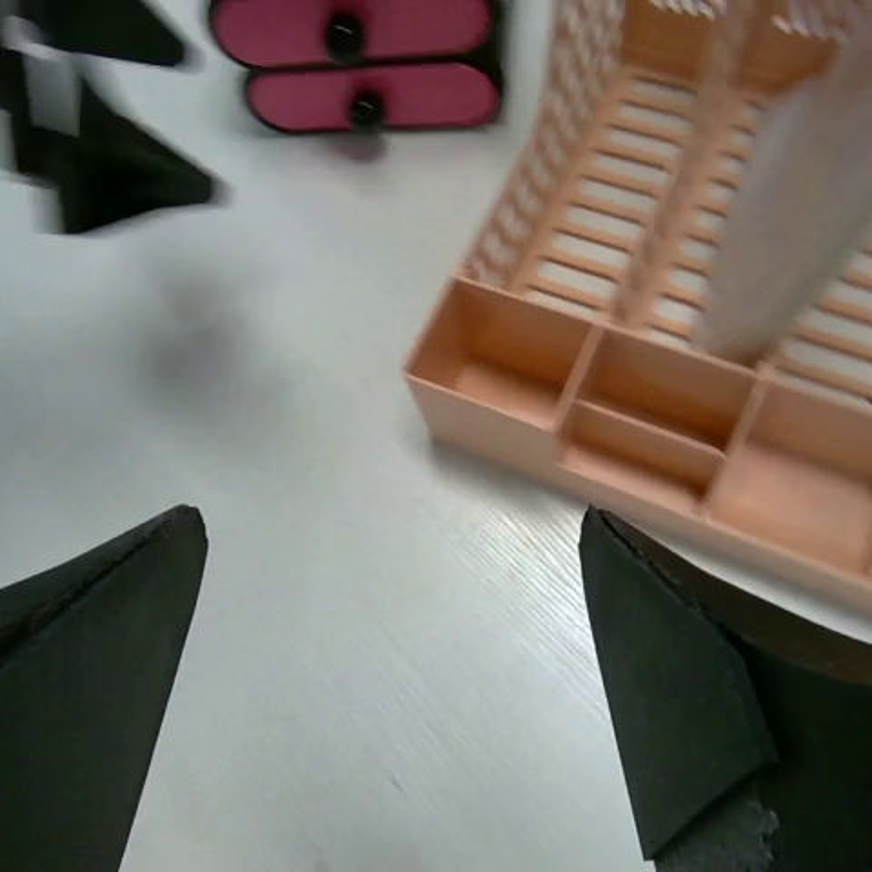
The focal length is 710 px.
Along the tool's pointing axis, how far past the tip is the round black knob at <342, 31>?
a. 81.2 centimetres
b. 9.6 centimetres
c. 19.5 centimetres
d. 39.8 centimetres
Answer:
d
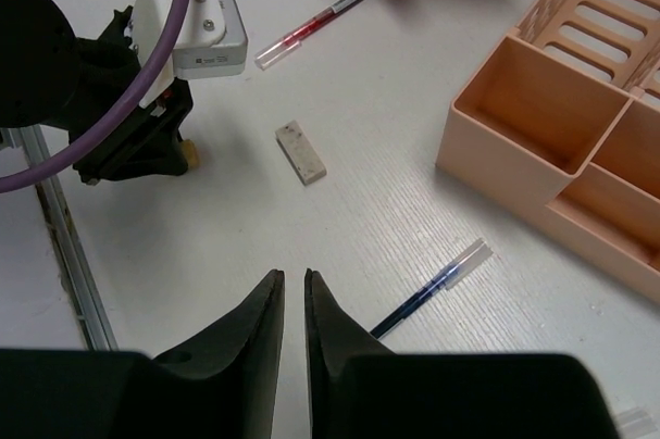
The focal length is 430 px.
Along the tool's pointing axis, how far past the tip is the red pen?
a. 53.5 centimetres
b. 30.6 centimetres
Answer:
b
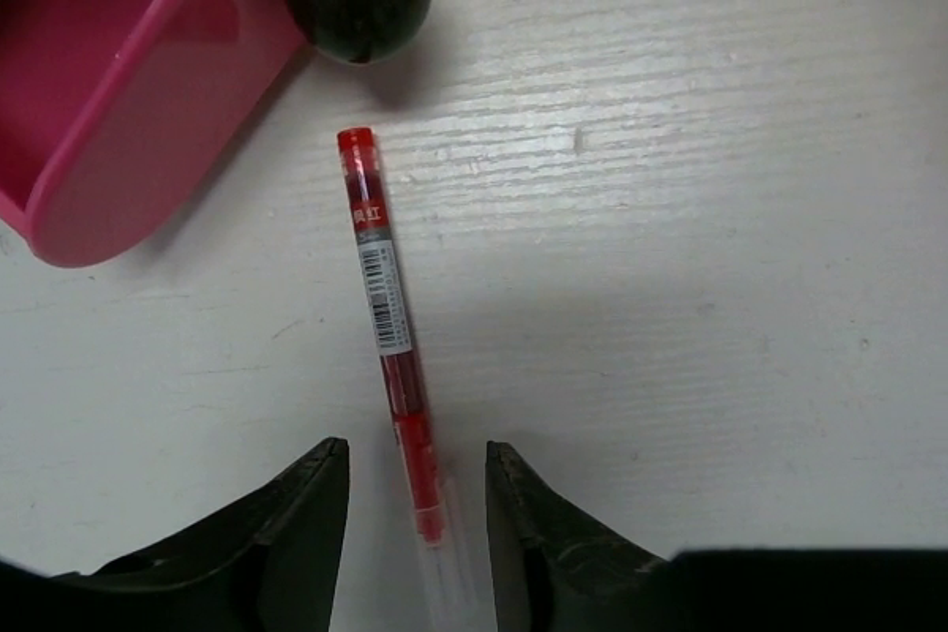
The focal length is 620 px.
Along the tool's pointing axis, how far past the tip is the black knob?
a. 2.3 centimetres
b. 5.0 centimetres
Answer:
b
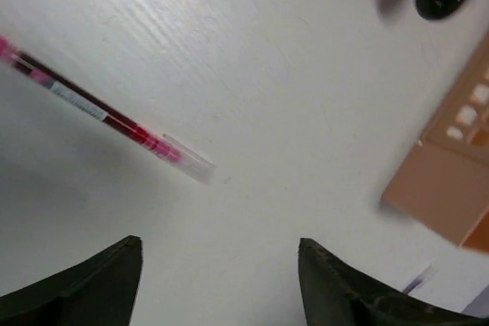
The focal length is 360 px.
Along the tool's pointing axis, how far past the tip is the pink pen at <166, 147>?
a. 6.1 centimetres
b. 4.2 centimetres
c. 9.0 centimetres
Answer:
c
